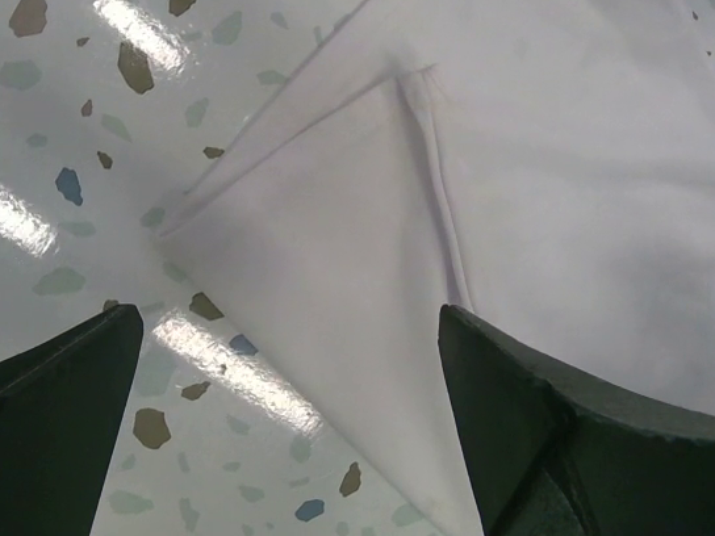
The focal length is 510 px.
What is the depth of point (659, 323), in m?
0.315
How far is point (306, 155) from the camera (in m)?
0.237
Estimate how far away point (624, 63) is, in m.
0.279
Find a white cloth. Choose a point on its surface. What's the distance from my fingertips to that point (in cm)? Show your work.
Where the fingertips would meet: at (287, 316), depth ≈ 14.8 cm
White cloth: at (534, 181), depth ≈ 27.4 cm
Ahead = object depth - fingertip depth = 27.4 - 14.8 = 12.6 cm
Right of the fingertips ≈ 12.5 cm
Down from the fingertips ≈ -5.1 cm
Total distance = √(ahead² + right² + down²) = √(12.6² + 12.5² + (-5.1)²) = 18.5 cm
